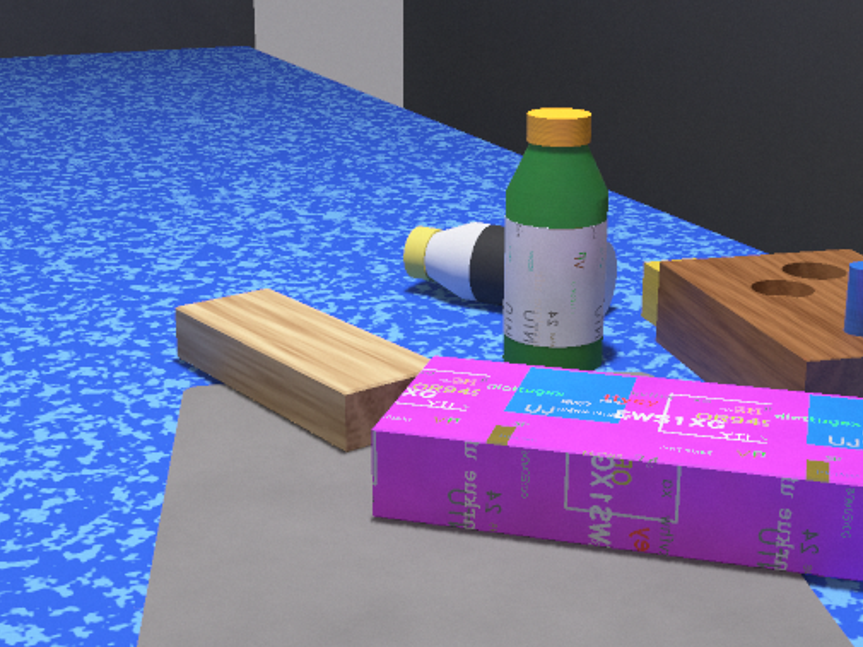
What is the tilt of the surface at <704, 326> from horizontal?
90°
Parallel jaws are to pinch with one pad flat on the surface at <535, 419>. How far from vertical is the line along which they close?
0°
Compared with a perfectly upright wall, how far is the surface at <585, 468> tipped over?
0°
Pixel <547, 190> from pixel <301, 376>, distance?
14.7cm
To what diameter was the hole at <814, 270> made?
3.1cm
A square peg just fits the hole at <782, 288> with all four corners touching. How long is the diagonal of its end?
2.9cm
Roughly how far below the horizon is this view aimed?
18°
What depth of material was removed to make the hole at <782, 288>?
0.8cm
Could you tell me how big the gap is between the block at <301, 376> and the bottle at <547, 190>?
7.2cm
